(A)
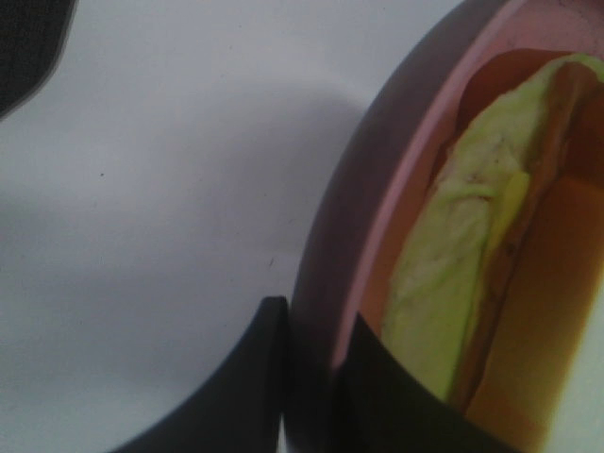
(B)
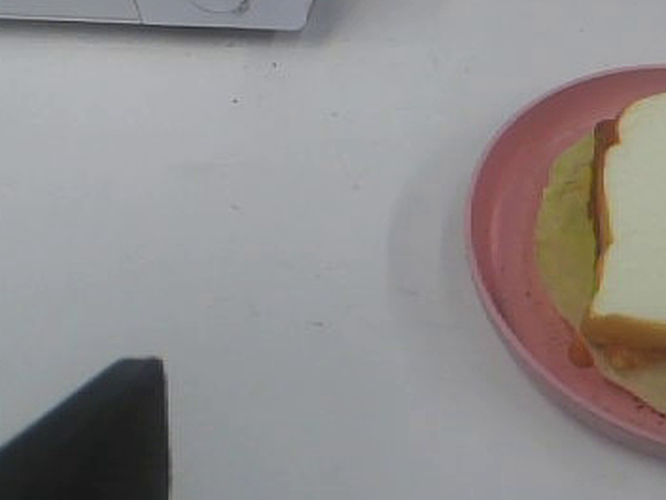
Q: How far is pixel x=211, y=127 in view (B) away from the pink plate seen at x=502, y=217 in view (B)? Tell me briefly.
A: 16.9 centimeters
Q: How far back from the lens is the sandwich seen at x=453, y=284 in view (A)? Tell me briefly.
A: 12.2 centimeters.
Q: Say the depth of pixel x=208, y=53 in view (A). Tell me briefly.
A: Roughly 24.0 centimeters.
